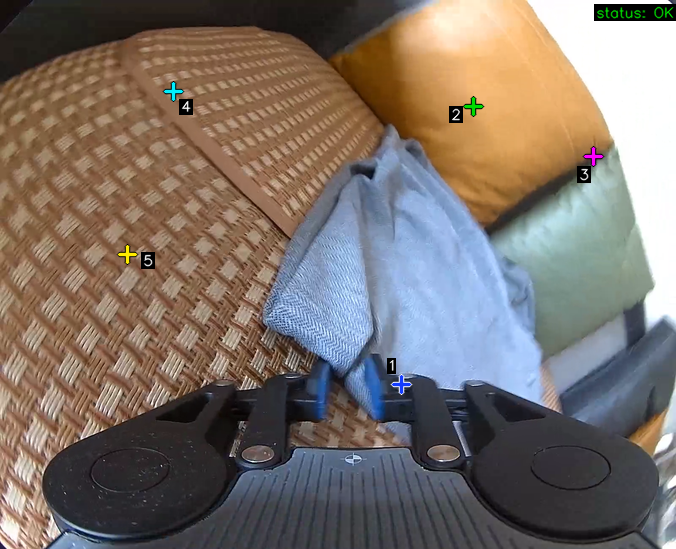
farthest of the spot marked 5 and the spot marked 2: spot marked 2
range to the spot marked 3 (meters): 0.44
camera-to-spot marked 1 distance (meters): 0.10
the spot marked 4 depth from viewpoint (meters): 0.16
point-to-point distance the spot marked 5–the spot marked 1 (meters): 0.12
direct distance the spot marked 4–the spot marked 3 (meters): 0.68
